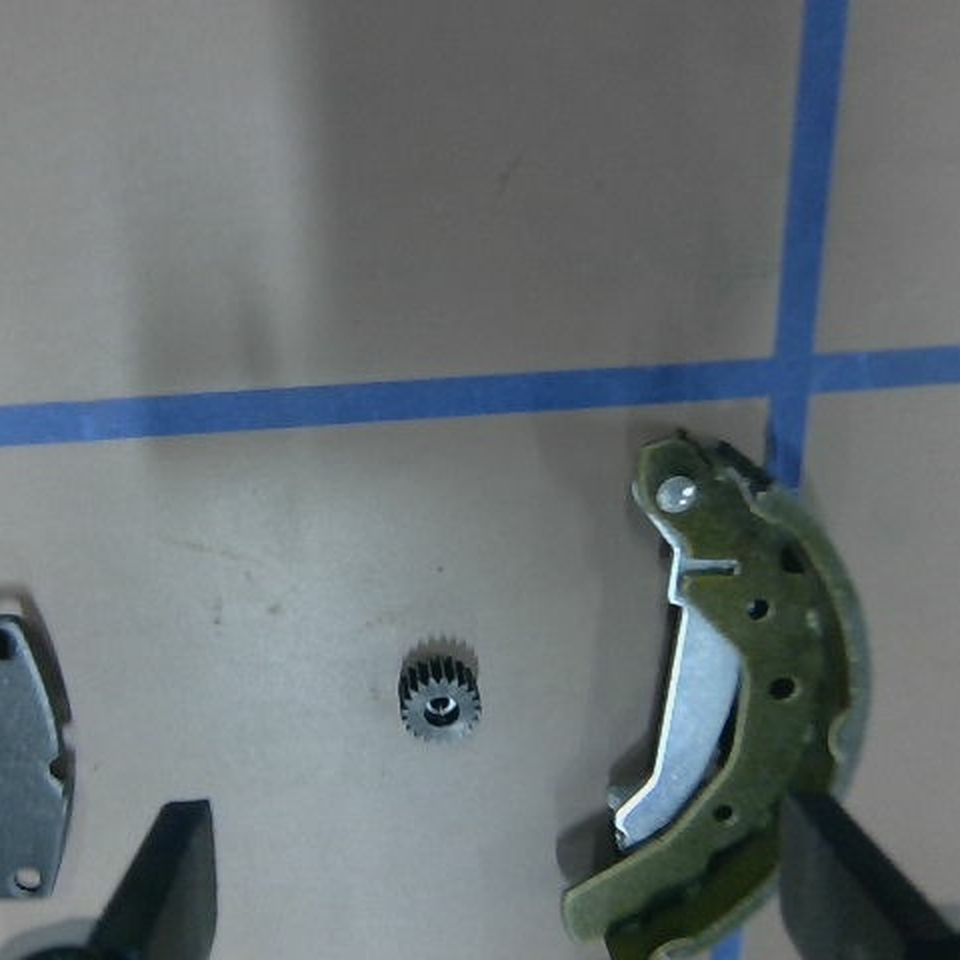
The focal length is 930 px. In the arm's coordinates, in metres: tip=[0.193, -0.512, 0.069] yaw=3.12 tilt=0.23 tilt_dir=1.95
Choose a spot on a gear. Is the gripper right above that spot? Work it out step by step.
Gear: at (439, 685)
Going straight down, the gripper lands at: (436, 595)
Gap right in the image ≈ -0.001 m
Gap up in the image ≈ -0.021 m
Image right, in the arm's axes = (cos(yaw), sin(yaw)) = (cos(3.12), sin(3.12)) = (-1.000, 0.022)
Image up, in the arm's axes = (-sin(yaw), cos(yaw)) = (-0.022, -1.000)
Move = gap right · image right + gap up · image up = -0.001 · (-1.000, 0.022) + (-0.021) · (-0.022, -1.000) = (0.001, 0.021) m
New position = tip + move = (0.193, -0.512) + (0.001, 0.021) = (0.194, -0.491) m
Length of the move = √(0.001² + 0.021²) = 0.021 m
Lined up (within 0.02 m)? 0.021 ≥ 0.02, so no
